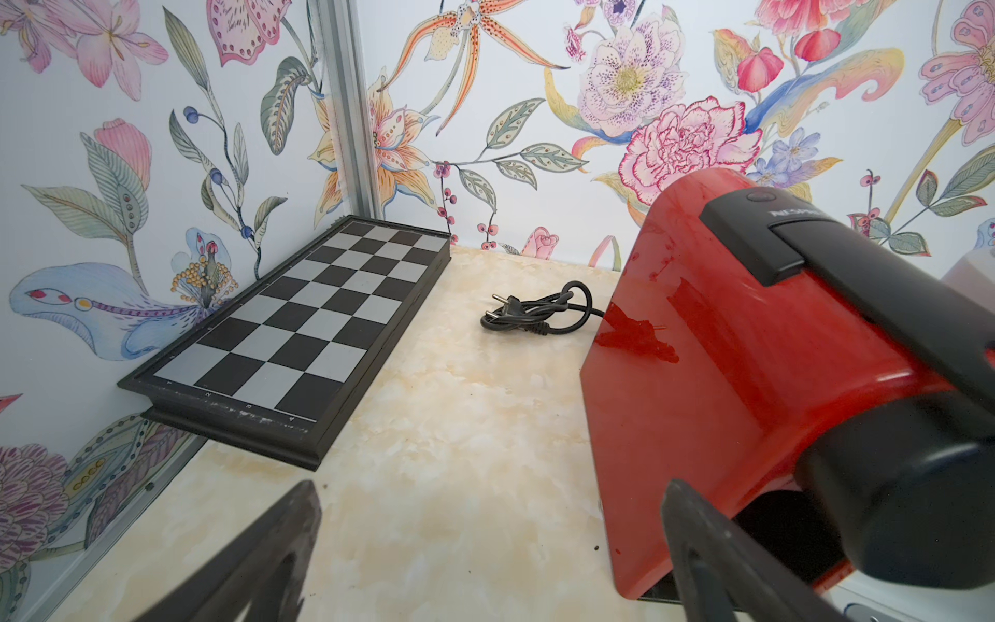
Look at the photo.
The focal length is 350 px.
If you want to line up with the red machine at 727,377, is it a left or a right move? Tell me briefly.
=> The red machine at 727,377? right.
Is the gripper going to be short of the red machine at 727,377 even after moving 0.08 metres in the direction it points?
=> no
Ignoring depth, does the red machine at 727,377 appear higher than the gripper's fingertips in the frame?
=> Yes.
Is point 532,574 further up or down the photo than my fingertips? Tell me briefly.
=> In the photo, point 532,574 appears further down.
